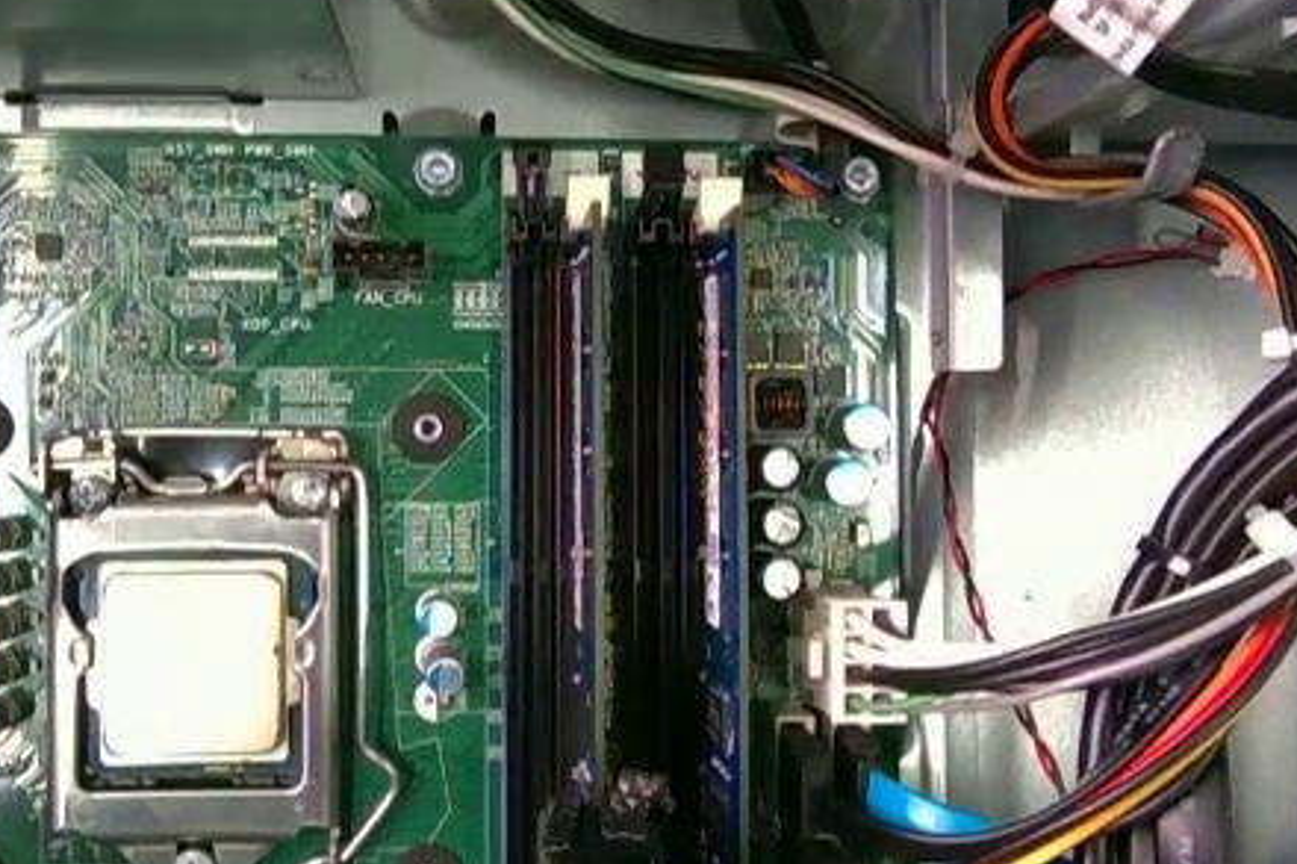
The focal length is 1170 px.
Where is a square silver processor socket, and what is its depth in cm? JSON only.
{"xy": [193, 662], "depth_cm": 18.8}
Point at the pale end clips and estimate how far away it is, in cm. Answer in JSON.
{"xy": [591, 201], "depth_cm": 17.7}
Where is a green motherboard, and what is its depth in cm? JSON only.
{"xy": [181, 263], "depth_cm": 19.7}
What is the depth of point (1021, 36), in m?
0.17
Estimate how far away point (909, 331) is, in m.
0.21
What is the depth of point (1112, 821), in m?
0.15
